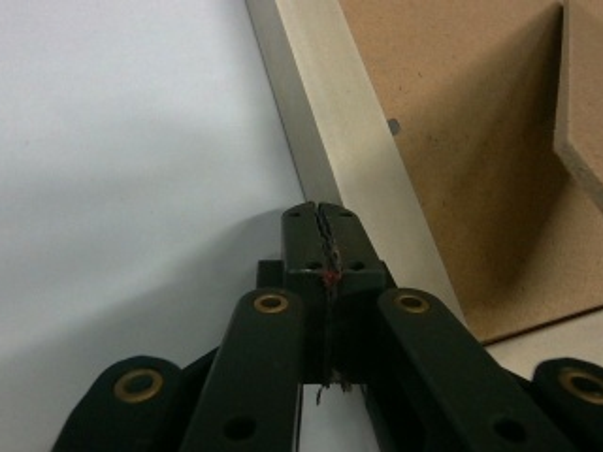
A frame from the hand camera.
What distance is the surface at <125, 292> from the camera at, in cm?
9.7 cm
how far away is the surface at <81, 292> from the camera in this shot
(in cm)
9.4 cm
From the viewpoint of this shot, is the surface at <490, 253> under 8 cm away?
no
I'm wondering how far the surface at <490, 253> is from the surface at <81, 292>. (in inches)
4.9 in
